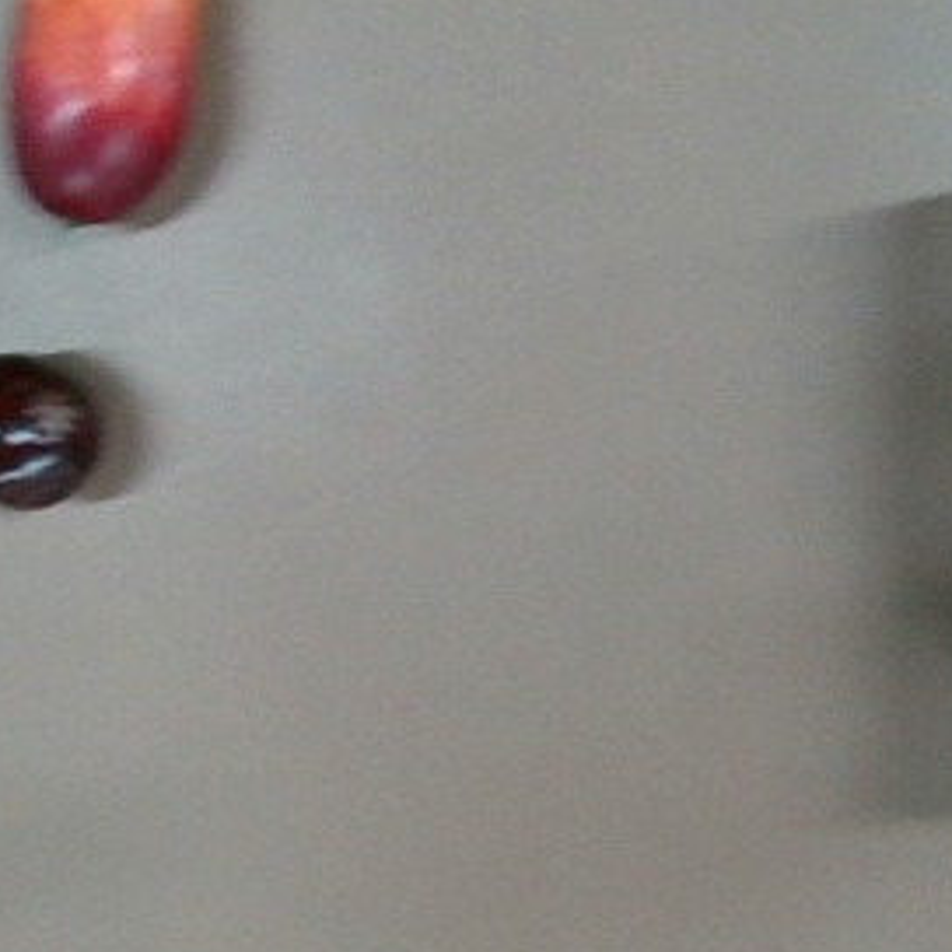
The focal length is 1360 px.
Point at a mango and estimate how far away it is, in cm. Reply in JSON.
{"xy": [106, 33], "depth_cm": 47.2}
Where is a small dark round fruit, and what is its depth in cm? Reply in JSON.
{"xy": [22, 421], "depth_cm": 50.7}
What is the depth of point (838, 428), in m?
0.543
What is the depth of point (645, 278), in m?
0.534
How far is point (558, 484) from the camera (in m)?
0.552
